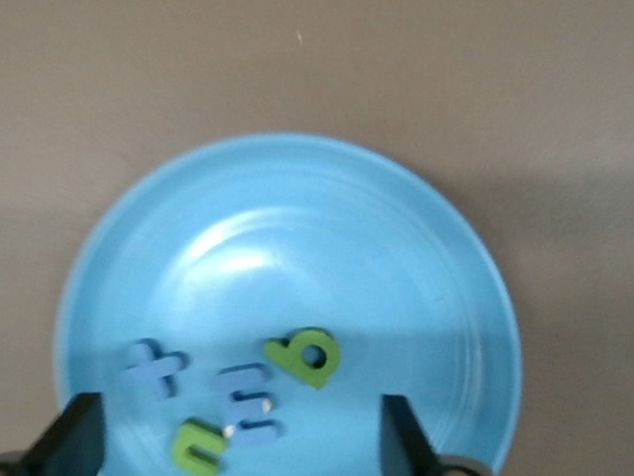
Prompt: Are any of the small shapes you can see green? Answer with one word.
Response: Yes

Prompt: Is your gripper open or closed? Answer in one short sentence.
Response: The gripper is open.

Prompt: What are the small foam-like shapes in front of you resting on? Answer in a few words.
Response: On a blue plate

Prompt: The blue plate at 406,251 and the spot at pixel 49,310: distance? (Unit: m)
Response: 0.18 meters

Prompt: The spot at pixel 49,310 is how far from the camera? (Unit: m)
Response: 0.26 meters

